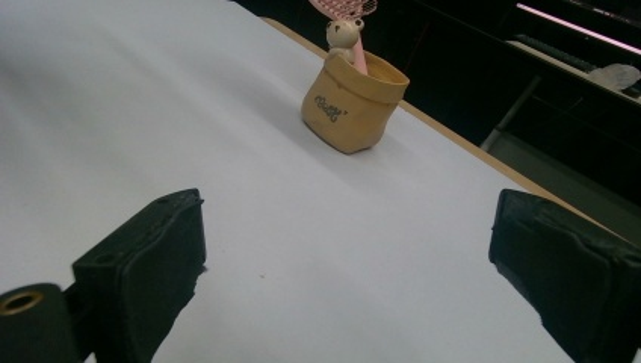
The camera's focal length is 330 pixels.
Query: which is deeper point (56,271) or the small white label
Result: There isn't a small white label in this view.
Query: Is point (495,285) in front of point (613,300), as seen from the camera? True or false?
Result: False
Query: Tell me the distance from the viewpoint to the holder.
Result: 0.284 m
